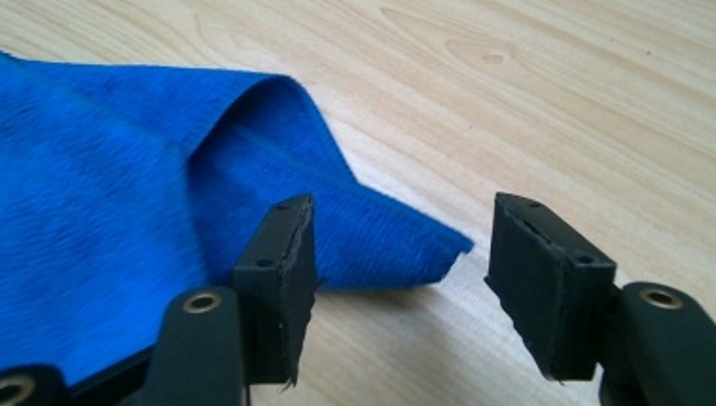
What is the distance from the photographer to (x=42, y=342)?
0.336ft

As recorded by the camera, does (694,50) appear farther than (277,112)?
Yes

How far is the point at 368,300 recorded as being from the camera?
135 mm

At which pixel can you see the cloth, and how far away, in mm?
[110,232], 125 mm

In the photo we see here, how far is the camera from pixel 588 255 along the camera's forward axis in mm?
71

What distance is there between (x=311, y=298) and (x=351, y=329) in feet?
0.144

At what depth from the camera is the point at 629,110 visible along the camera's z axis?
17.5cm

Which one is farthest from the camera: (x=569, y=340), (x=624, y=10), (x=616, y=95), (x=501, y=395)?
(x=624, y=10)

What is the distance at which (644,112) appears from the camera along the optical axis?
174 millimetres

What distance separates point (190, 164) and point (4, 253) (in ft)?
0.190

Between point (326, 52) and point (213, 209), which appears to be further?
point (326, 52)

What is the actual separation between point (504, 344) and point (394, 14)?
161 millimetres

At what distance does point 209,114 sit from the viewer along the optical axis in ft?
0.463

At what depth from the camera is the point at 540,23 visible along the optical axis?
7.98 inches

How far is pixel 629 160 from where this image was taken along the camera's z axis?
0.533 feet

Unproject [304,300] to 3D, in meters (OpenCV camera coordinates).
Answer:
(-0.011, 0.020, 0.085)

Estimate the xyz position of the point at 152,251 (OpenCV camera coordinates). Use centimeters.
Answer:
(-5.6, 1.3, 11.2)

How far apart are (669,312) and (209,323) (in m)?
0.069
